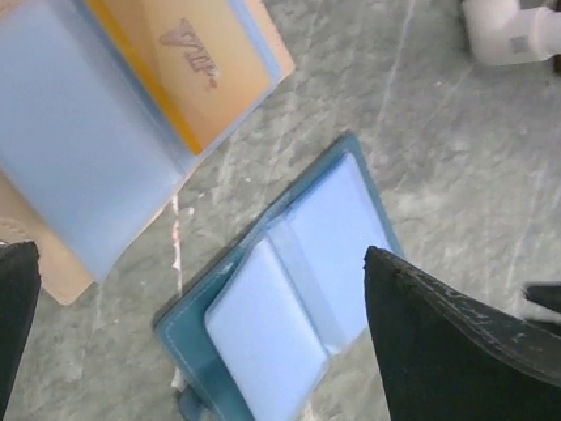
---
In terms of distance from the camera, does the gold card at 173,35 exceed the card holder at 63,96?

yep

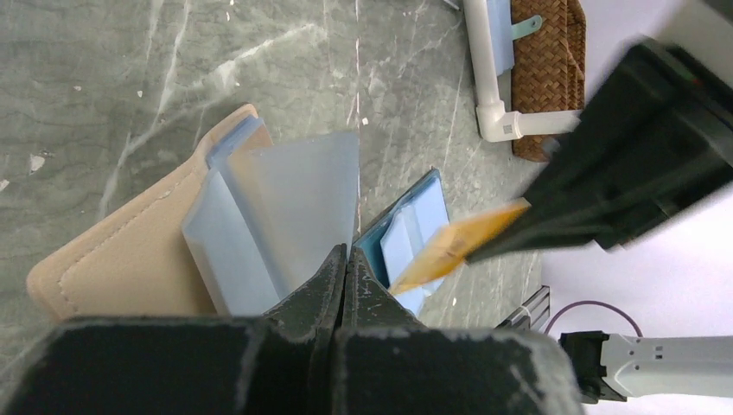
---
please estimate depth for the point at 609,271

I'd say 0.743 metres.

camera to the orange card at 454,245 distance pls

Depth: 0.214 metres.

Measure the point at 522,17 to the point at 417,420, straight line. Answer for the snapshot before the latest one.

I get 0.327 metres.

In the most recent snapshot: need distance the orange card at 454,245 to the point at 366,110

Estimated: 0.139 metres.

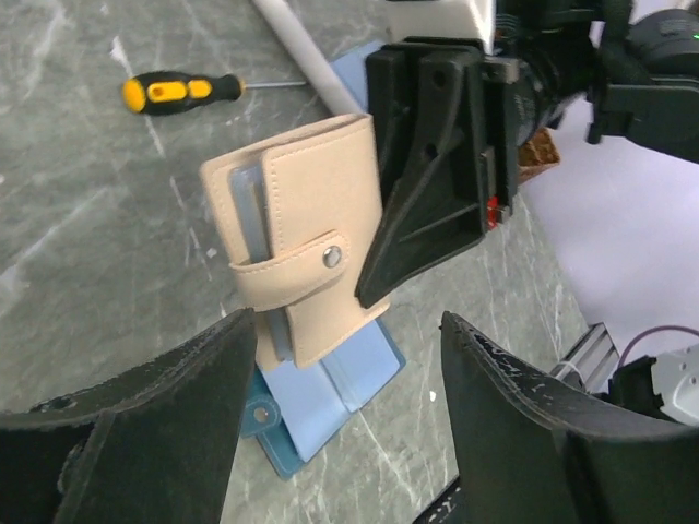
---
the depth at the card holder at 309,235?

The camera is 0.199 metres from the card holder at 309,235.

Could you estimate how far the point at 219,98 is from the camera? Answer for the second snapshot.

About 0.197 metres.

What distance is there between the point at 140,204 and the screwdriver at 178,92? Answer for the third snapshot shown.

Estimated: 0.086 metres.

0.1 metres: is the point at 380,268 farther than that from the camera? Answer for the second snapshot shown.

yep

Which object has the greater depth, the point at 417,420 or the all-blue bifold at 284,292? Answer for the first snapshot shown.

The all-blue bifold at 284,292 is further.

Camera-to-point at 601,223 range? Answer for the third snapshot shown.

0.756 metres from the camera.

